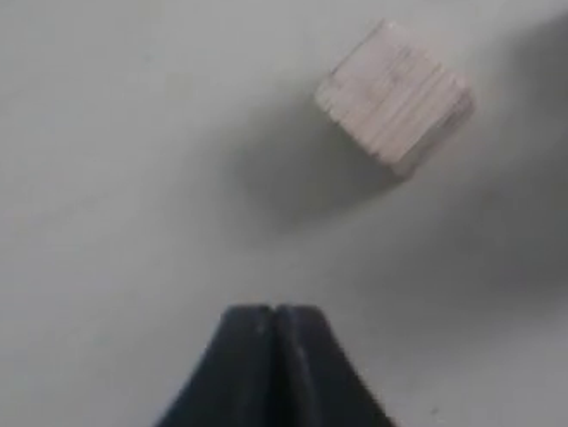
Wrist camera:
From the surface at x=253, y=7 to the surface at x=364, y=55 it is 92 mm.
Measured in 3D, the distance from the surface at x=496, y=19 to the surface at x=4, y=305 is 294 mm.
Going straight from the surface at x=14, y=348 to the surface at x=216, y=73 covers 181 mm.
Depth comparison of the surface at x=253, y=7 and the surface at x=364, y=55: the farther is the surface at x=253, y=7.
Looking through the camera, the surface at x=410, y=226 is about 403 mm away.
